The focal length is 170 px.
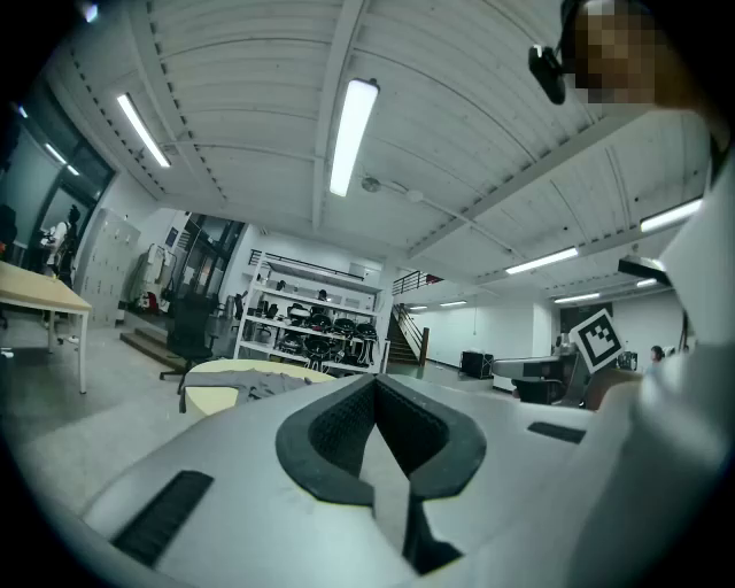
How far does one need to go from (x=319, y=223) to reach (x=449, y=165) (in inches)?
83.50

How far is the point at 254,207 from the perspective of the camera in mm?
2577

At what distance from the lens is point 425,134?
4.011ft

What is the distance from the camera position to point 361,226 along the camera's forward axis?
2921mm

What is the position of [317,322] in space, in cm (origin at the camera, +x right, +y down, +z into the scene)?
(-75.0, 44.5, 233.8)

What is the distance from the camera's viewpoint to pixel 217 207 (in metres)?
2.38

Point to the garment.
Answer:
[270,386]

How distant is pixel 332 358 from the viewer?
2.36m

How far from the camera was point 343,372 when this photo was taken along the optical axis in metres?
2.55

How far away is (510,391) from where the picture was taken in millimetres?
3231

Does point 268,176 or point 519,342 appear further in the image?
point 519,342

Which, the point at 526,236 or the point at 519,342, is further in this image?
the point at 519,342

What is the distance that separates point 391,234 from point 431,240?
711 millimetres

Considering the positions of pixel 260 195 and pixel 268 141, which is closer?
pixel 268 141

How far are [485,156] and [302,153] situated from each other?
6.179ft

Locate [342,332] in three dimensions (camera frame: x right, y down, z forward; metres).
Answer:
(-0.391, 0.581, 2.325)

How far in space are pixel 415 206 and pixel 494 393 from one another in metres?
4.54

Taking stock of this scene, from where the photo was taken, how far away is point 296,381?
0.96m
